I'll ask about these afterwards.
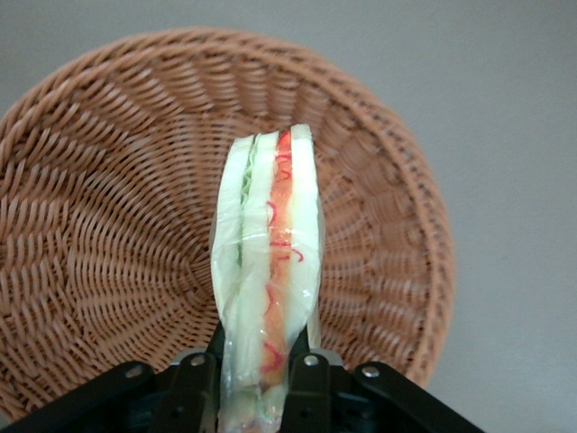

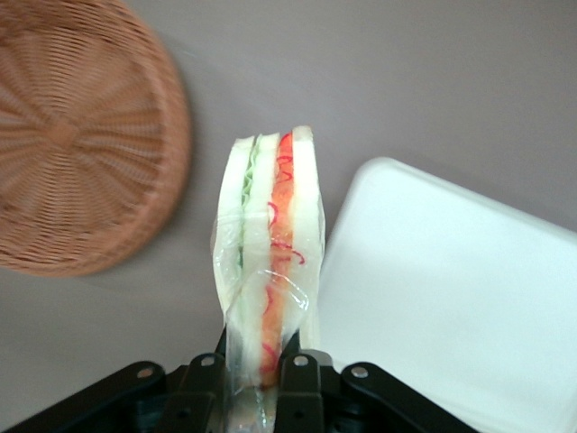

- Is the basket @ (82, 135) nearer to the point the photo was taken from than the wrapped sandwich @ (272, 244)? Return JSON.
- {"estimate": false}
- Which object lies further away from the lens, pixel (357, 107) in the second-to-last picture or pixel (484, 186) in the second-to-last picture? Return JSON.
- {"estimate": "pixel (484, 186) in the second-to-last picture"}
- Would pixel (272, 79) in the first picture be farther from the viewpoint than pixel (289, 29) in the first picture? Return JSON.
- {"estimate": false}
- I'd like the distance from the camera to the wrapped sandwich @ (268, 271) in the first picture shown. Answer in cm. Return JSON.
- {"estimate_cm": 14.0}
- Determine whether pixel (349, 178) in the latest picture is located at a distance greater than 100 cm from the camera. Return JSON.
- {"estimate": false}
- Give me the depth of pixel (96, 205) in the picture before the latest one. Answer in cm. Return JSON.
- {"estimate_cm": 24.0}
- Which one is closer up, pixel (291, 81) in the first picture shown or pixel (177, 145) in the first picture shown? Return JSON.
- {"estimate": "pixel (291, 81) in the first picture shown"}
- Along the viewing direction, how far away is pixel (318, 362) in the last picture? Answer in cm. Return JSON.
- {"estimate_cm": 12.7}
